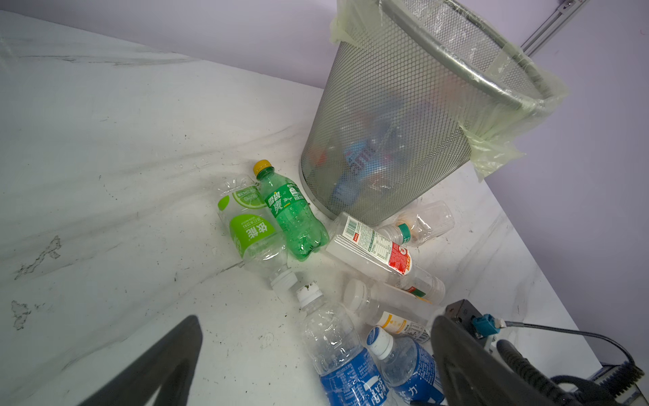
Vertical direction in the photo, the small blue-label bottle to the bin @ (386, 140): up.
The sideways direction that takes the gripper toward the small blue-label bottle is right.
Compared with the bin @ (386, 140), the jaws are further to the left in the image.
